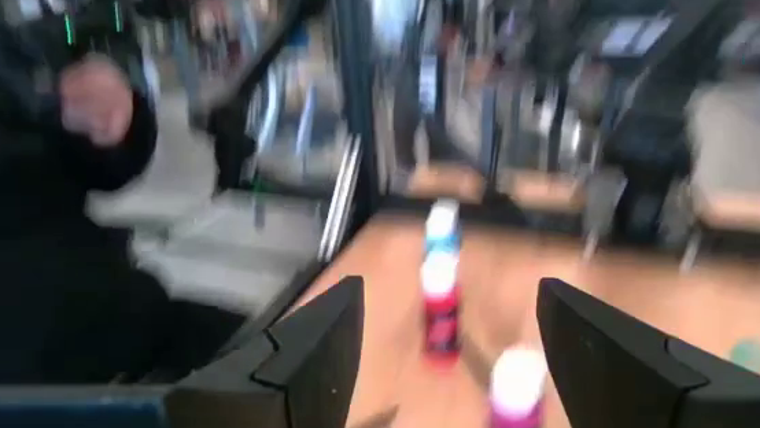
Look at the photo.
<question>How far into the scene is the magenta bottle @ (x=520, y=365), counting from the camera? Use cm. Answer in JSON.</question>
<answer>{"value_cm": 25.6}</answer>
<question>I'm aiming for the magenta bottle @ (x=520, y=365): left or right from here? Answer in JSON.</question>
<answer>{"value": "right"}</answer>
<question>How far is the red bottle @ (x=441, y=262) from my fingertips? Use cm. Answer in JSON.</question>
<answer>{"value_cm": 24.7}</answer>
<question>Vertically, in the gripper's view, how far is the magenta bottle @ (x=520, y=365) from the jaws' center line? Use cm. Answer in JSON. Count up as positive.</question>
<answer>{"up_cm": -11.2}</answer>
